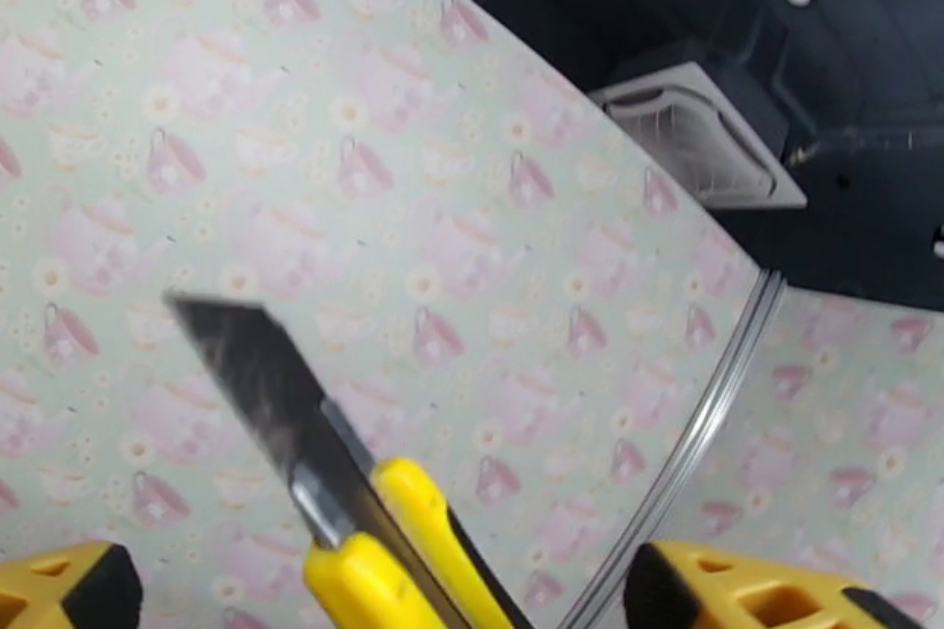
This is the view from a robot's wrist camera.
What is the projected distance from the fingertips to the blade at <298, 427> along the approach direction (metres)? 0.005 metres
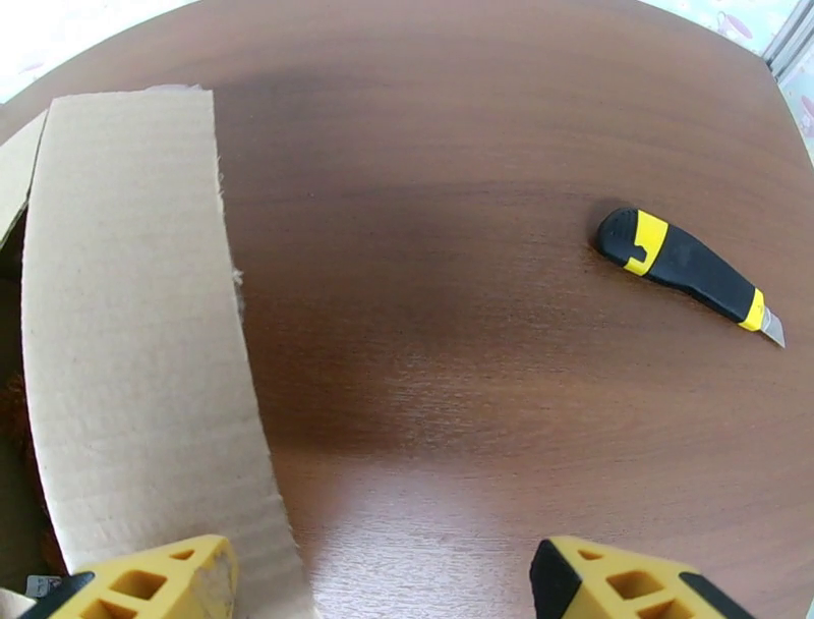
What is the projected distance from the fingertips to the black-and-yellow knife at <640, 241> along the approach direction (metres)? 0.151 metres
